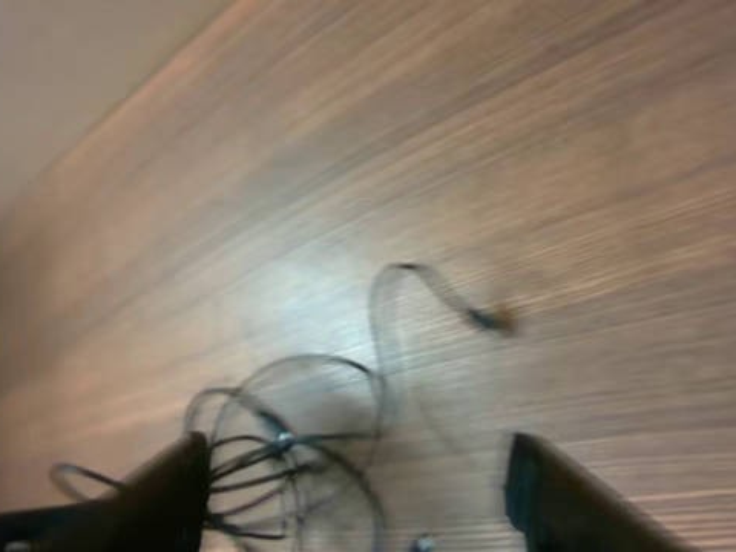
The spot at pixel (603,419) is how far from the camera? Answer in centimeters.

Its depth is about 29.9 centimeters.

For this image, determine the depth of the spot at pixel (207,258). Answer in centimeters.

It's 50.1 centimeters away.

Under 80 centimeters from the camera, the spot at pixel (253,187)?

yes

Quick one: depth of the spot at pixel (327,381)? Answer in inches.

Its depth is about 16.2 inches.

